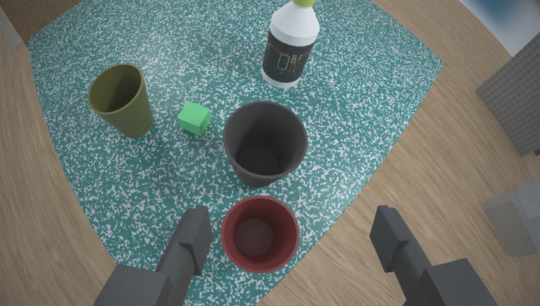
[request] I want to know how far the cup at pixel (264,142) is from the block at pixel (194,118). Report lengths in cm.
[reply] 10.4 cm
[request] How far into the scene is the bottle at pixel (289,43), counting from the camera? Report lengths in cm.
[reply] 30.4 cm
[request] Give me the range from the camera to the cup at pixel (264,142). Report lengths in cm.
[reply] 33.8 cm
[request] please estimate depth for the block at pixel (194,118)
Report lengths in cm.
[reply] 32.2 cm
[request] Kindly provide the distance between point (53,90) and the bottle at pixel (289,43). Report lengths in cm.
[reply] 45.2 cm
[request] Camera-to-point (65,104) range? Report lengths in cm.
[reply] 32.5 cm
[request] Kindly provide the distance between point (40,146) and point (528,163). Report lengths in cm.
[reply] 373.3 cm
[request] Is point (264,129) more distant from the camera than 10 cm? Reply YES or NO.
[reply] YES
